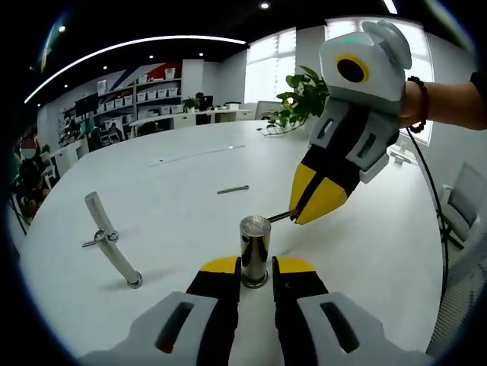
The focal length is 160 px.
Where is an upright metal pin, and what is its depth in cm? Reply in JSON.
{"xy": [256, 242], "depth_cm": 9.2}
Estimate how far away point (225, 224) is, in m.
0.188
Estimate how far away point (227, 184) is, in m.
0.273
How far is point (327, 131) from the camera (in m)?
0.132
